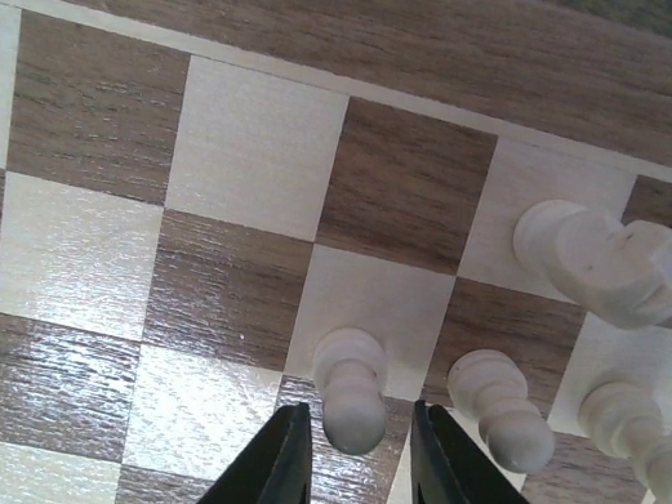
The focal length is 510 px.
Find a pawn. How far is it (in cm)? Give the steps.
Location: (485, 382)
Opposite edges: (479, 429), (527, 394)
Apparent span = sqrt((527 - 479)^2 + (429 - 394)^2) = 59 px
True span: about 1.2 cm
Depth = focal length * true span / apparent span = 510 * 1.2 / 59 = 10.4 cm
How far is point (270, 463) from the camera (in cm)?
6.8
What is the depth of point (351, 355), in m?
0.102
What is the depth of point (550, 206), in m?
0.100
